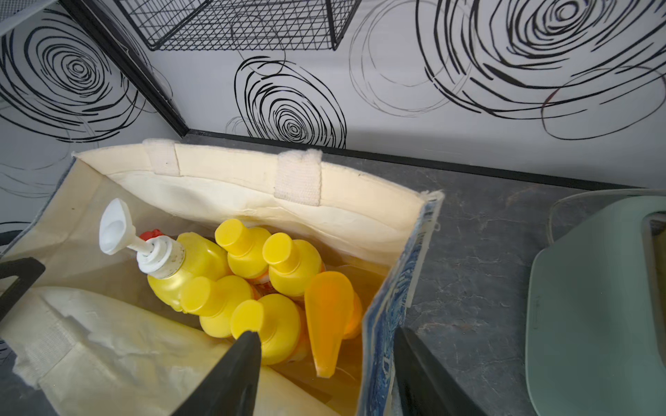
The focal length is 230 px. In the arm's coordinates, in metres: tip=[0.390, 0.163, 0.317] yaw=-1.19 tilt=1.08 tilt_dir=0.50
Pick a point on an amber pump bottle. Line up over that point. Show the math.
Amber pump bottle: at (328, 312)
Spot straight below the gripper: (343, 350)
Offset right in the image ~ -0.009 m
Offset up in the image ~ 0.019 m
Image right, in the arm's axes = (cos(yaw), sin(yaw)) = (cos(-1.19), sin(-1.19)) = (0.372, -0.928)
Image up, in the arm's axes = (-sin(yaw), cos(yaw)) = (0.928, 0.372)
Move = offset right * image right + offset up * image up = -0.009 * (0.372, -0.928) + 0.019 * (0.928, 0.372) = (0.014, 0.015) m
Goal = tip + move = (0.390, 0.163) + (0.014, 0.015) = (0.404, 0.178) m
Length of the move = sqrt(0.014**2 + 0.015**2) = 0.021 m
Lined up before moving (within 0.02 m)? 0.021 >= 0.02, so no
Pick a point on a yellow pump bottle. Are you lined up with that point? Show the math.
Yellow pump bottle: at (195, 259)
Spot straight below the gripper: (343, 350)
Offset right in the image ~ -0.155 m
Offset up in the image ~ 0.079 m
Image right, in the arm's axes = (cos(yaw), sin(yaw)) = (cos(-1.19), sin(-1.19)) = (0.372, -0.928)
Image up, in the arm's axes = (-sin(yaw), cos(yaw)) = (0.928, 0.372)
Move = offset right * image right + offset up * image up = -0.155 * (0.372, -0.928) + 0.079 * (0.928, 0.372) = (0.016, 0.173) m
Goal = tip + move = (0.390, 0.163) + (0.016, 0.173) = (0.406, 0.336) m
Length of the move = sqrt(0.016**2 + 0.173**2) = 0.174 m
Lined up (within 0.02 m)? 0.174 >= 0.02, so no
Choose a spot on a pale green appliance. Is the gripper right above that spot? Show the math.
Pale green appliance: at (594, 305)
Spot straight below the gripper: (343, 350)
Offset right in the image ~ 0.221 m
Offset up in the image ~ 0.043 m
Image right, in the arm's axes = (cos(yaw), sin(yaw)) = (cos(-1.19), sin(-1.19)) = (0.372, -0.928)
Image up, in the arm's axes = (-sin(yaw), cos(yaw)) = (0.928, 0.372)
Move = offset right * image right + offset up * image up = 0.221 * (0.372, -0.928) + 0.043 * (0.928, 0.372) = (0.122, -0.189) m
Goal = tip + move = (0.390, 0.163) + (0.122, -0.189) = (0.512, -0.026) m
Length of the move = sqrt(0.122**2 + (-0.189)**2) = 0.225 m
Lined up (within 0.02 m)? 0.225 >= 0.02, so no
